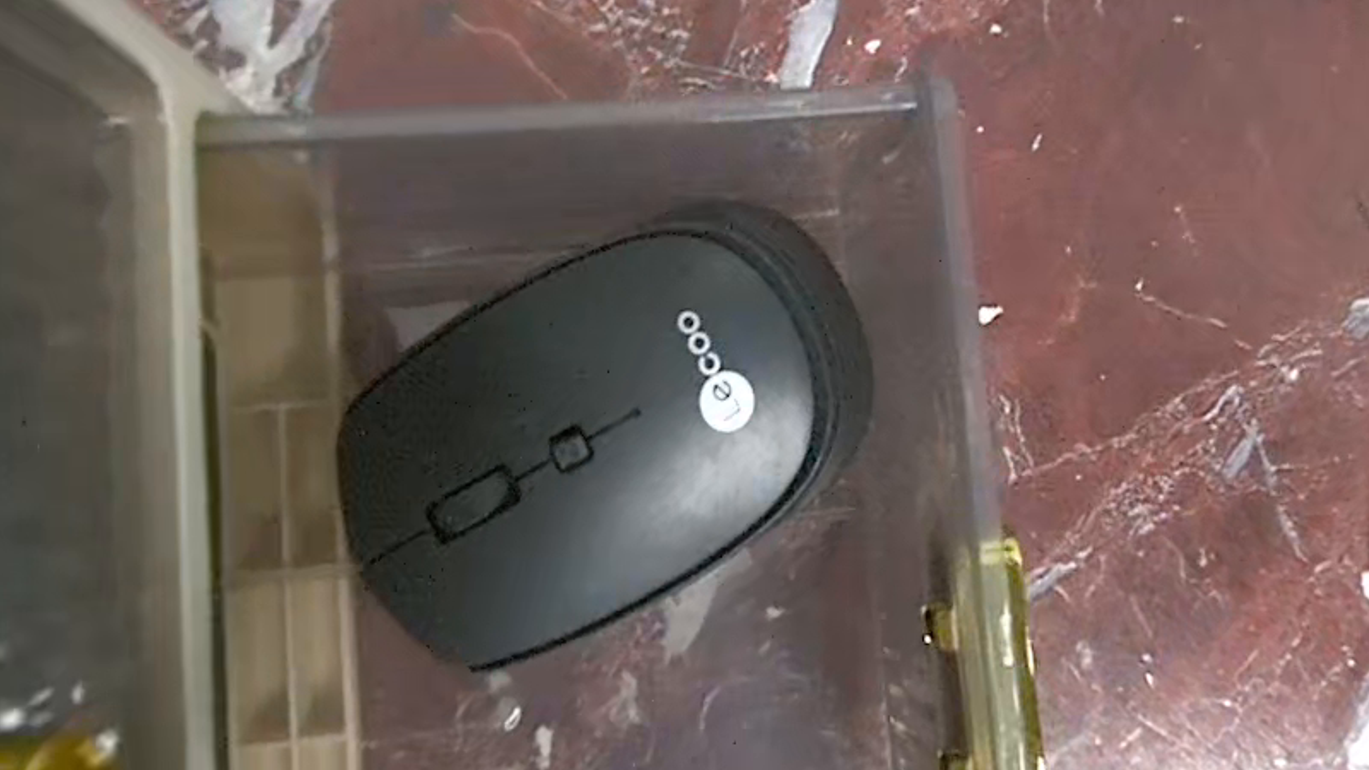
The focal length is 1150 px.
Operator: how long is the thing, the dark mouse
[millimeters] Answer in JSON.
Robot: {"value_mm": 97}
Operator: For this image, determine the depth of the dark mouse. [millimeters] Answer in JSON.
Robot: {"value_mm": 195}
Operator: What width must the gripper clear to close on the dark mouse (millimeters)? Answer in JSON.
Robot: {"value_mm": 55}
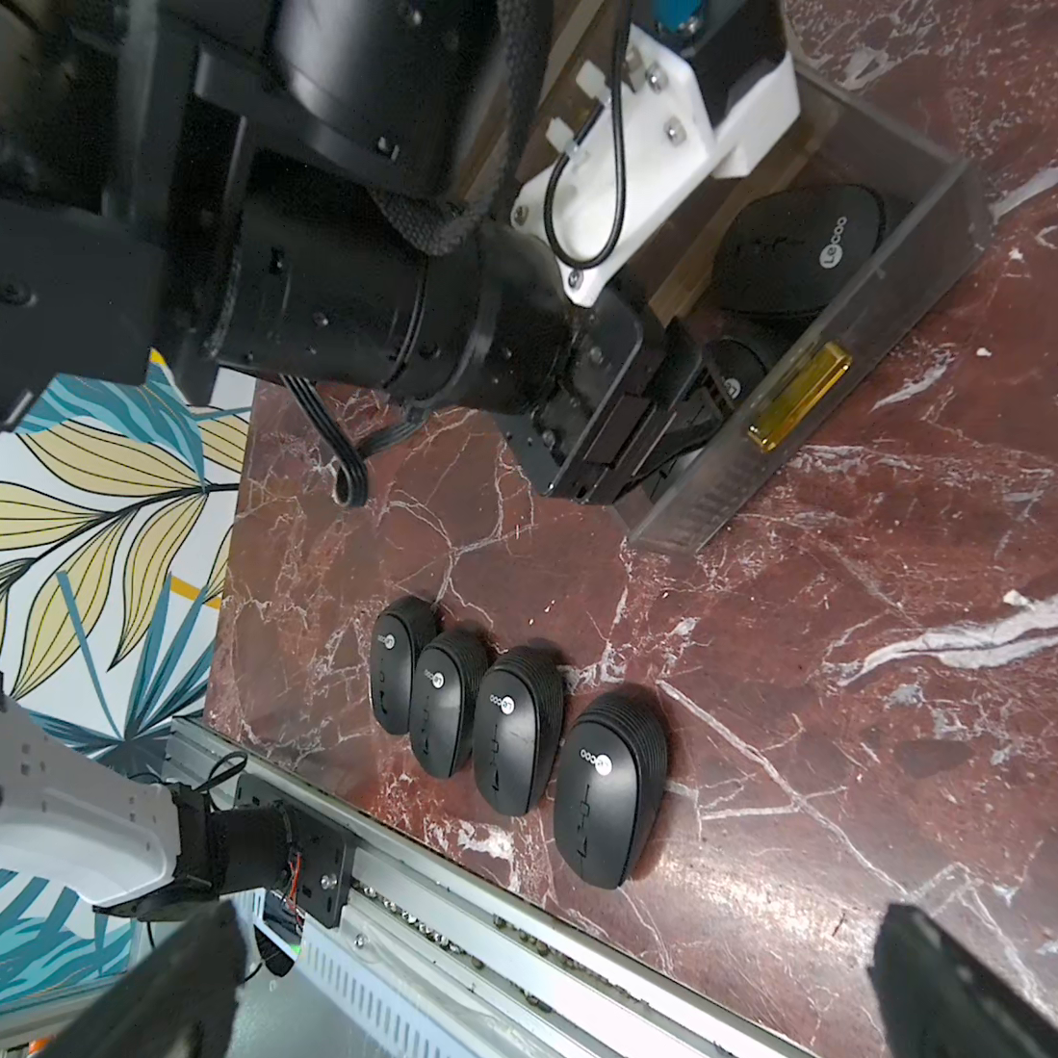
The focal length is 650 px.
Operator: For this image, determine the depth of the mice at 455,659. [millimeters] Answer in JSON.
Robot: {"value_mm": 437}
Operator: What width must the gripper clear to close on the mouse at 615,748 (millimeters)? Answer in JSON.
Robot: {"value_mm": 59}
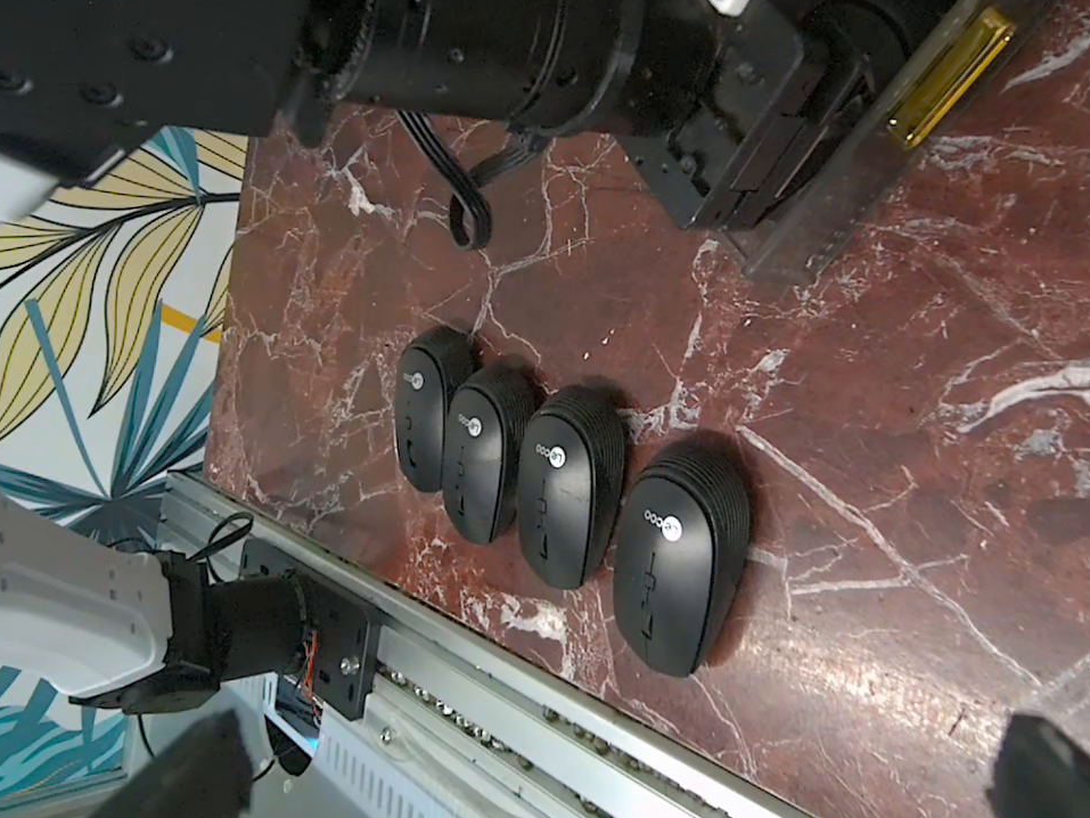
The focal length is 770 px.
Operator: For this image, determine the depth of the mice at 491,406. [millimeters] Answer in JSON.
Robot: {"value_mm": 429}
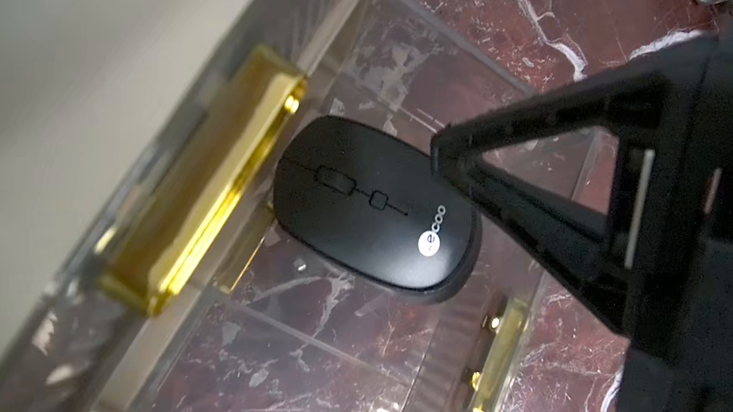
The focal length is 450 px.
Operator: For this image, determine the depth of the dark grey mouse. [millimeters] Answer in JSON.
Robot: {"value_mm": 180}
